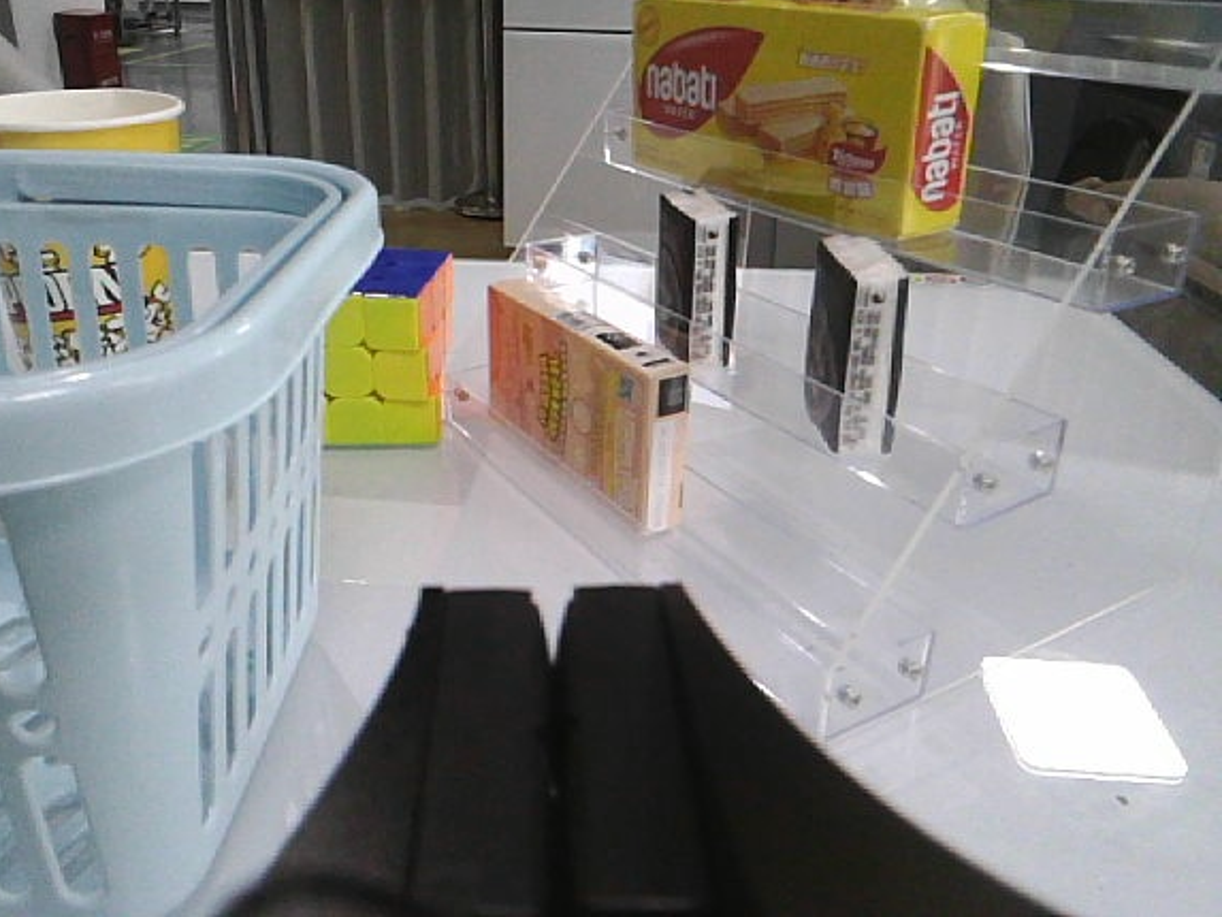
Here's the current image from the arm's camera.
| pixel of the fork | Fork not visible |
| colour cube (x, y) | column 387, row 346 |
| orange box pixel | column 583, row 401 |
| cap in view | No |
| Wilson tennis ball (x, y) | Wilson tennis ball not found |
